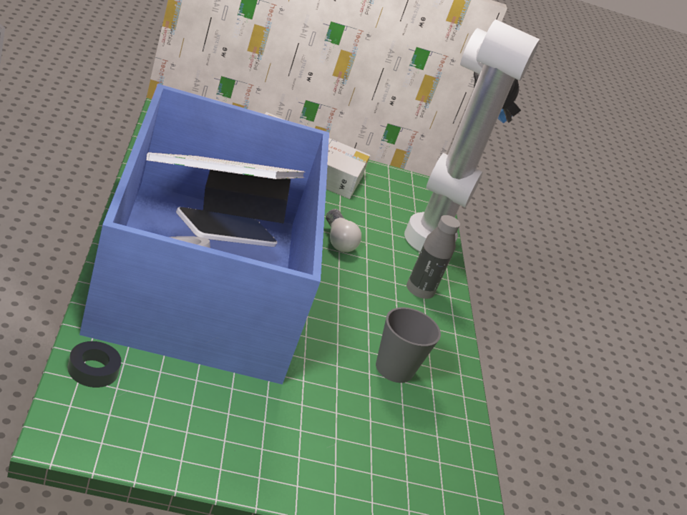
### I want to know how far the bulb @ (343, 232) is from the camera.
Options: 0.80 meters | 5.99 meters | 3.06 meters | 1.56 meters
1.56 meters

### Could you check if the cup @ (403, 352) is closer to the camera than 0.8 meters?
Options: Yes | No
No

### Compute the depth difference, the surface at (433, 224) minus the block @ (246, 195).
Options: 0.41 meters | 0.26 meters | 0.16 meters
0.26 meters

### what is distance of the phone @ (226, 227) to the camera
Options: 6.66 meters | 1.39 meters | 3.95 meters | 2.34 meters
1.39 meters

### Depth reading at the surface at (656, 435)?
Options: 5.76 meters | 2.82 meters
2.82 meters

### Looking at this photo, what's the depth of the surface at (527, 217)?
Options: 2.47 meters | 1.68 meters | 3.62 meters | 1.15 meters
3.62 meters

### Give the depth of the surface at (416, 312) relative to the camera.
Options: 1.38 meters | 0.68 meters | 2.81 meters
1.38 meters

